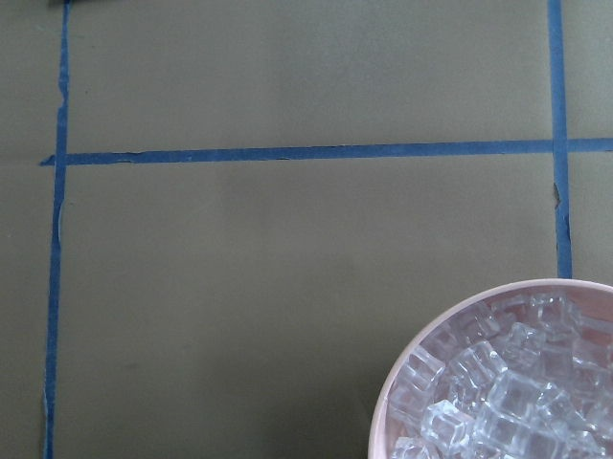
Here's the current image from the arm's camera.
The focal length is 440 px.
How far off is the spot at (398, 50) from the spot at (238, 195)?
A. 174 millimetres
B. 70 millimetres
C. 273 millimetres
D. 111 millimetres

A

Camera-to-spot at (341, 131) range?
A. 1705 millimetres
B. 778 millimetres
C. 355 millimetres

C

So how far away from us is the spot at (238, 195) in this picture?
A. 662 millimetres
B. 361 millimetres

B

